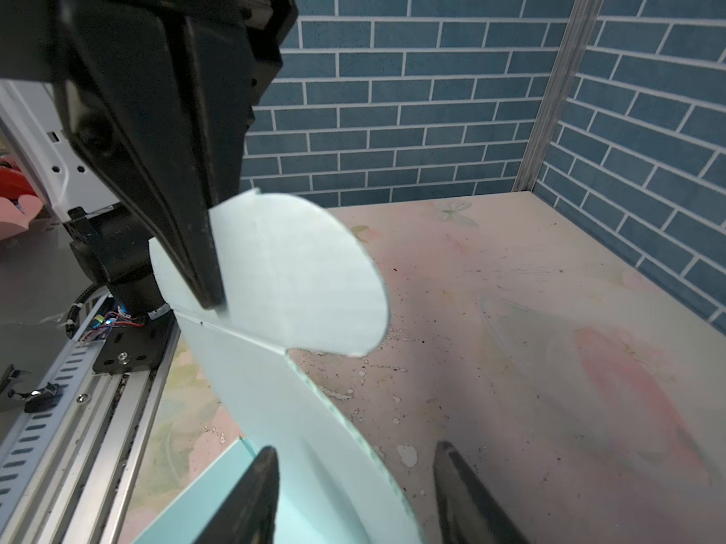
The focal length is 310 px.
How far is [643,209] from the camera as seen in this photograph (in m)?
0.552

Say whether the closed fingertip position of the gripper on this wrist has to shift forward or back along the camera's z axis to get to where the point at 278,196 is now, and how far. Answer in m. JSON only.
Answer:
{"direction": "back", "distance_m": 0.020}

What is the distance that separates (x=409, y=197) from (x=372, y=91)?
242 mm

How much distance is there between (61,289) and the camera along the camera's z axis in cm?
43.6

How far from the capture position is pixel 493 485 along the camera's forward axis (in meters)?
0.275

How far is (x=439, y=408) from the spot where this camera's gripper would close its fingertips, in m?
0.265

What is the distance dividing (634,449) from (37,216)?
0.975m

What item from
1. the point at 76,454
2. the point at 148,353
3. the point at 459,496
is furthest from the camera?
the point at 148,353

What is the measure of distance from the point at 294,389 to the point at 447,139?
2.370 ft

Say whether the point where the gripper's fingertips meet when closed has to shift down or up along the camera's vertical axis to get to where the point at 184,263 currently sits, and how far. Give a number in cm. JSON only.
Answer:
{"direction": "up", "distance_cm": 5.7}

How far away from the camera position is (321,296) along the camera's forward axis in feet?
0.233

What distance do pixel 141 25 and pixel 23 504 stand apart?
1.251 ft

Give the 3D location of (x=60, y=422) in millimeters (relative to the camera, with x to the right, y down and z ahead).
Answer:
(-311, 144, 296)

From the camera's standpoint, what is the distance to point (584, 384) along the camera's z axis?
0.360 m

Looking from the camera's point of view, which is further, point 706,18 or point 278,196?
point 706,18

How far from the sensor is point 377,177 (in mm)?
720

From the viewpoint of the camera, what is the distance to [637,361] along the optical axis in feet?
1.277

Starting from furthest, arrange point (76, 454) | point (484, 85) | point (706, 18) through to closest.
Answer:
point (484, 85), point (706, 18), point (76, 454)

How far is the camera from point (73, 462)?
0.271 meters

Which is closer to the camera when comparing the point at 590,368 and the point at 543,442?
the point at 543,442

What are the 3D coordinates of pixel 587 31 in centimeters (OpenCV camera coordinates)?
(42.4, -42.8, 61.8)

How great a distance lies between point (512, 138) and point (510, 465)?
0.677 m

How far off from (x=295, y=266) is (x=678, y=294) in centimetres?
67.7

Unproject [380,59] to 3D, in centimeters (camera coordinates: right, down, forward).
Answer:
(3.1, -36.7, 58.4)

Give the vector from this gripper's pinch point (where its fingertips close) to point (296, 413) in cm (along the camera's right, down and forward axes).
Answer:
(-1.6, -1.2, 0.2)

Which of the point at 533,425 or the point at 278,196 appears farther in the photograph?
the point at 533,425

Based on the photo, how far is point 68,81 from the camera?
0.081 metres
